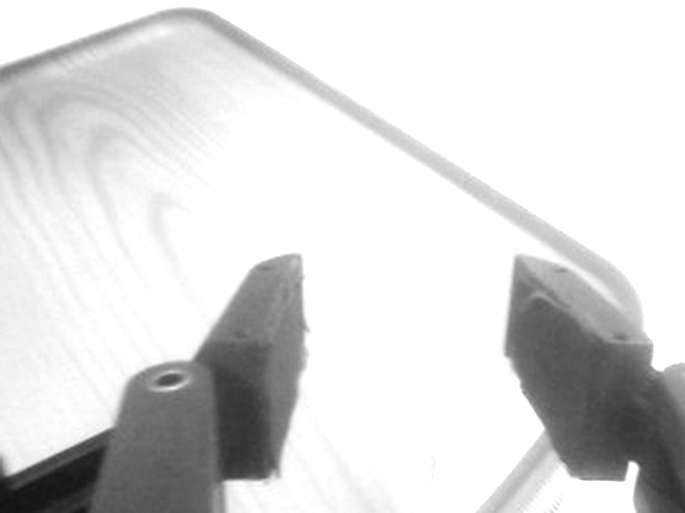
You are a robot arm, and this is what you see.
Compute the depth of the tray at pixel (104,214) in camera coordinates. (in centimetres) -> 25.1 centimetres
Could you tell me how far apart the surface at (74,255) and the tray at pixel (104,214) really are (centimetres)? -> 2.7 centimetres
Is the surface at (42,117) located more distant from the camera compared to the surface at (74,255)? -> yes
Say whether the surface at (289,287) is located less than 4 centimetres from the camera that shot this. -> no
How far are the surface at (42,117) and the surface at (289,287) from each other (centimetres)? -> 28.4 centimetres
